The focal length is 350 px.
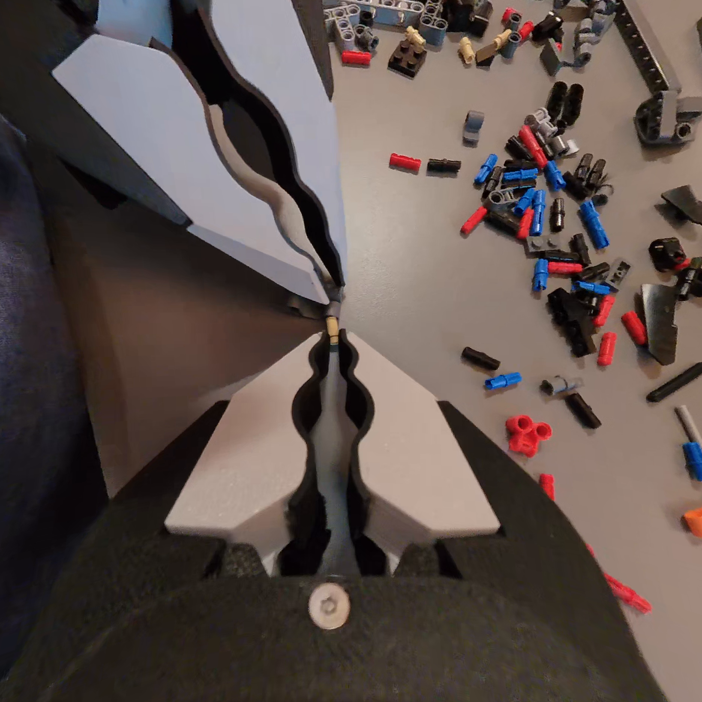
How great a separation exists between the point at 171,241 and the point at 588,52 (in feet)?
0.79

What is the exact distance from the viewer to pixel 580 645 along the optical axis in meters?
0.05

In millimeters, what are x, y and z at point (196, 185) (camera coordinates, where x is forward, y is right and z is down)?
(100, -45, -47)

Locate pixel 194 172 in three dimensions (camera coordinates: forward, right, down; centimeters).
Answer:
(9.9, -4.5, -5.0)

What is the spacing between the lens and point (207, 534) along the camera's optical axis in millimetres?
60

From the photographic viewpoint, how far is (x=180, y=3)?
10.2 cm

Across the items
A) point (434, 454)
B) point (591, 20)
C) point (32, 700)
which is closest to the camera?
point (32, 700)

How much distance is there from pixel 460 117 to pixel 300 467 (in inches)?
7.97

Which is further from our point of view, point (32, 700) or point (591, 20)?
point (591, 20)

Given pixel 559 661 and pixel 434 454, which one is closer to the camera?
pixel 559 661

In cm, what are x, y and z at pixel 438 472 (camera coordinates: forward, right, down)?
(7.4, 1.8, 2.7)

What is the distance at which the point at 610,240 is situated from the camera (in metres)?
0.18

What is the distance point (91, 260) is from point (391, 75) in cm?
18.3

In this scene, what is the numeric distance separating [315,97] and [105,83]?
0.190 ft

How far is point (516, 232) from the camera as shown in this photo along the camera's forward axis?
17.4cm

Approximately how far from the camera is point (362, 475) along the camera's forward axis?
7.3 cm

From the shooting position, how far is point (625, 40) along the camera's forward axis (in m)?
0.21

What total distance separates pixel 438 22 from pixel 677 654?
12.25 inches

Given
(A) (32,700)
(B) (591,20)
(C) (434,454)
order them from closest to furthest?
(A) (32,700) → (C) (434,454) → (B) (591,20)

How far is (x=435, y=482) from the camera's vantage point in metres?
0.07

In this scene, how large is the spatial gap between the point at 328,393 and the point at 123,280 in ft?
0.36

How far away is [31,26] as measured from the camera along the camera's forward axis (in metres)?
0.07
